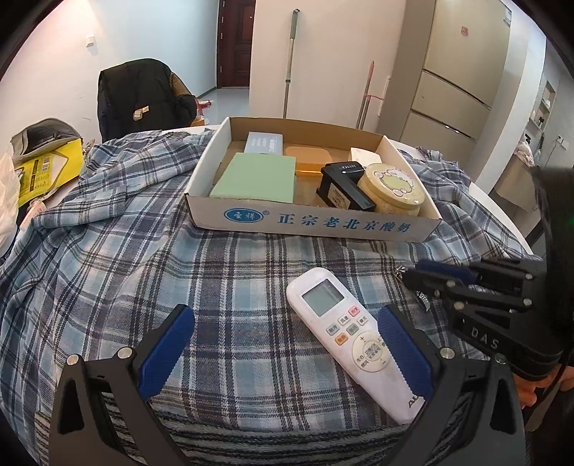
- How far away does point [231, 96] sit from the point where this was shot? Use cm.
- 292.5 centimetres
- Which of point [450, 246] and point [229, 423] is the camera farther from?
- Point [450, 246]
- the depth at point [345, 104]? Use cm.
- 128.9 centimetres
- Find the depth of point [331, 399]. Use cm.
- 11.6 centimetres
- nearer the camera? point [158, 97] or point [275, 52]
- Point [158, 97]
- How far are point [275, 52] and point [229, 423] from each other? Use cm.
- 164.6 centimetres
